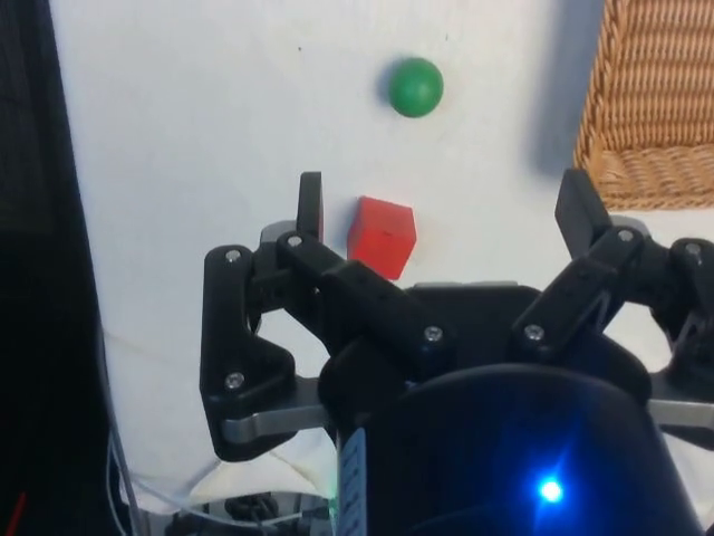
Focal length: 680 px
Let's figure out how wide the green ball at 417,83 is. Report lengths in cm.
4.0 centimetres
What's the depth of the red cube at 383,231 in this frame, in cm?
58.0 centimetres
